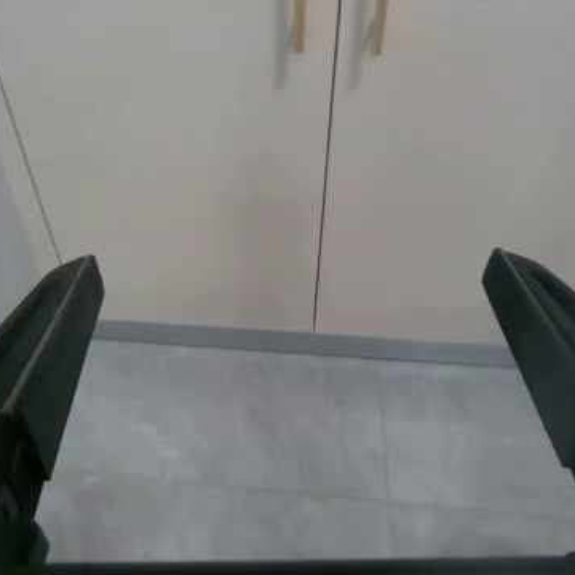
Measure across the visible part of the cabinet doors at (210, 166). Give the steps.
Physical span: about 38.7 cm
Edge pixels: (32, 166), (325, 166)
Span in the image = 325 - 32 = 293 px
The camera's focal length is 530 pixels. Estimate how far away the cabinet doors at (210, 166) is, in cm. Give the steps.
Depth = focal length * physical span / span in the image = 530 * 38.7 / 293 = 70.0 cm
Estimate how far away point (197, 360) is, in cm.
98.0
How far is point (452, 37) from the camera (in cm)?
55.1
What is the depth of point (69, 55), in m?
0.60
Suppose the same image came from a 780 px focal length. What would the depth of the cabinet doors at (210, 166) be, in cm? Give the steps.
Depth = focal length * physical span / span in the image = 780 * 38.7 / 293 = 103.0 cm
